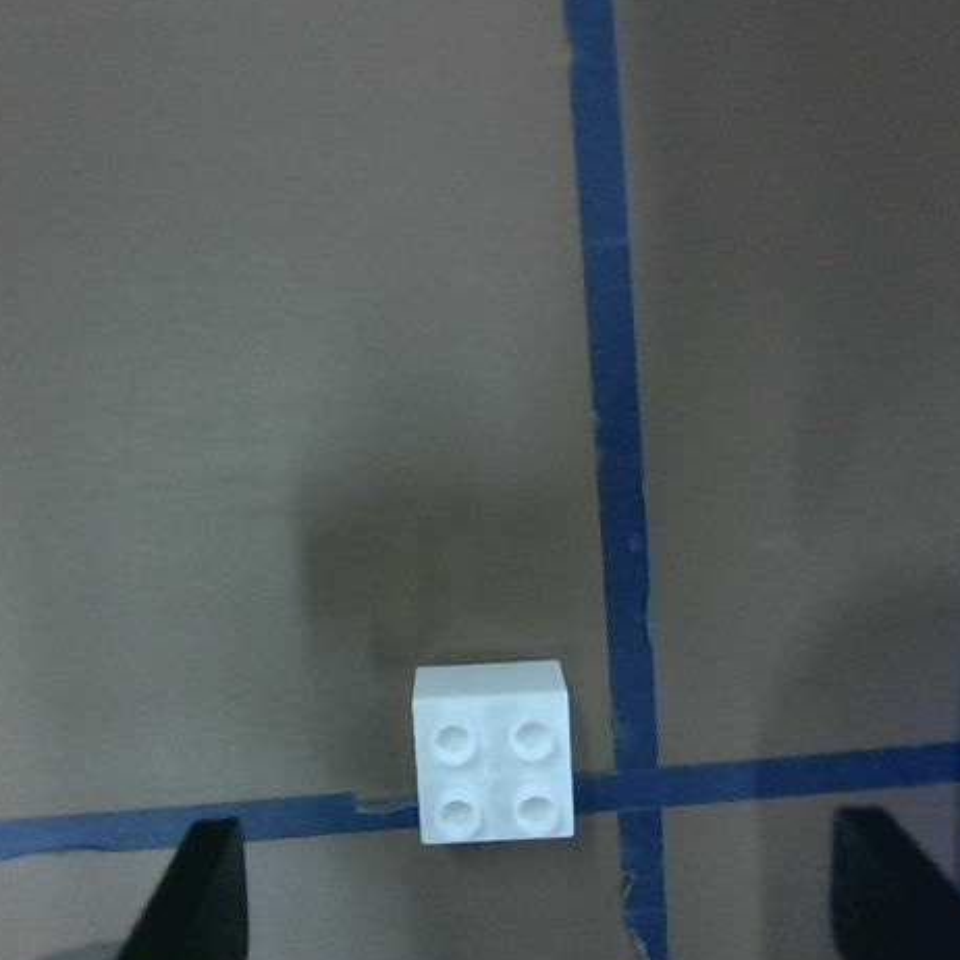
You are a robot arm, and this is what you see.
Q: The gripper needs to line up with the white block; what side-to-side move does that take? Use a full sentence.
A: The side offset from the fingertips to the white block works out to 0.6 centimetres left.
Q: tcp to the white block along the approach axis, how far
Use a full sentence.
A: Moving straight along its axis, the tool tip reaches the level of the white block after 3.8 centimetres.
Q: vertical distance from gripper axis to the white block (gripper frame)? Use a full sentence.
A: In the wrist camera image, the vertical offset of the white block from the gripper's pointing line is 0.6 centimetres up.
